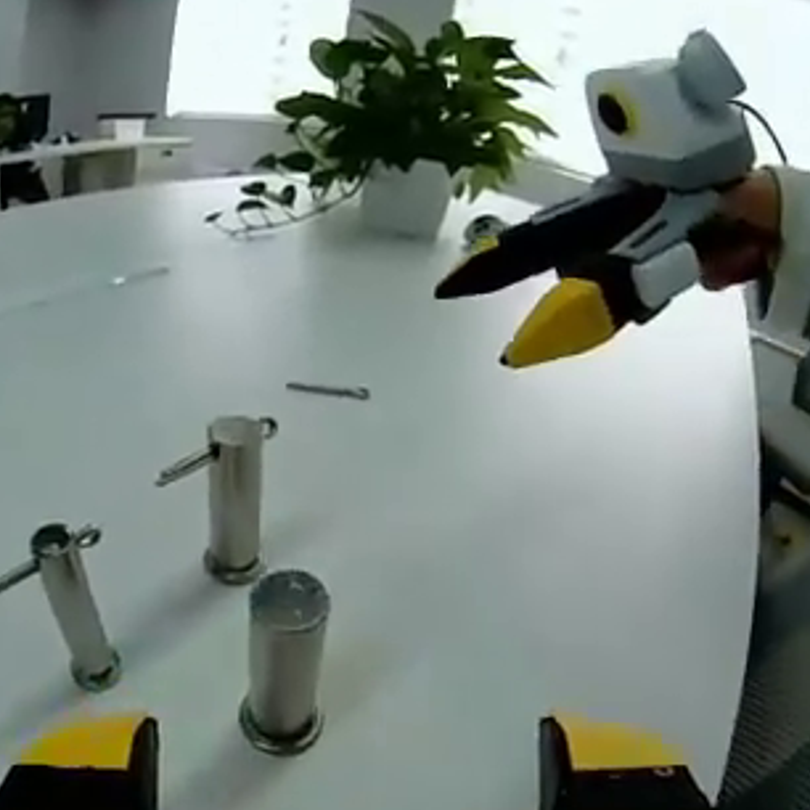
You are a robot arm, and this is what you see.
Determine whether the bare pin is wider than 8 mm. Yes.
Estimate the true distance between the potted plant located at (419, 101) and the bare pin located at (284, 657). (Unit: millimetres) approx 765 mm
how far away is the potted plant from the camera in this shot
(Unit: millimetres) 637 mm or so.
